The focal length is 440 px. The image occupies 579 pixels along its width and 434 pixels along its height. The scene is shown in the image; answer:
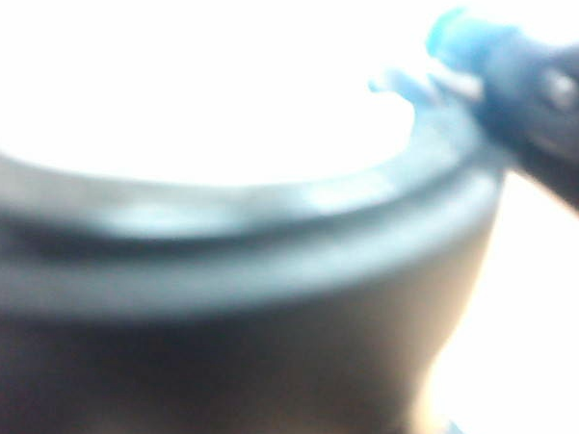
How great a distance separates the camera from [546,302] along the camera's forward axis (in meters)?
0.313

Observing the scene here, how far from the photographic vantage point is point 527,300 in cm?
31.5

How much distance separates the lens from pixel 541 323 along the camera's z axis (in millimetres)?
296

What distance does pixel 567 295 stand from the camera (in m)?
0.320
